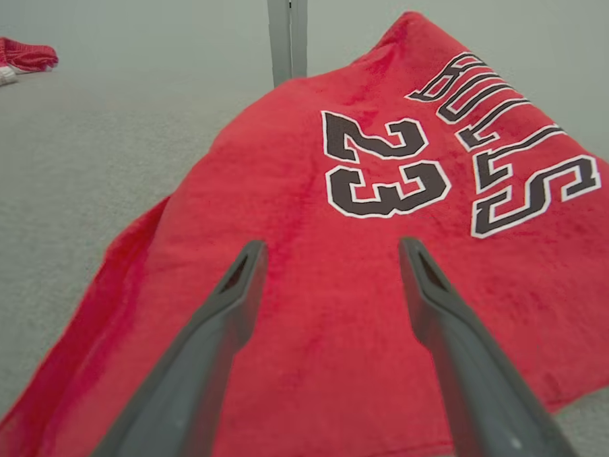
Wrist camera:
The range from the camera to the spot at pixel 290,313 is 16 centimeters.
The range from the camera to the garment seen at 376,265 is 18 centimeters.
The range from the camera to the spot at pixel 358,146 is 24 centimeters.
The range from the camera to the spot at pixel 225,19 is 63 centimeters.
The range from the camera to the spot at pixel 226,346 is 8 centimeters.
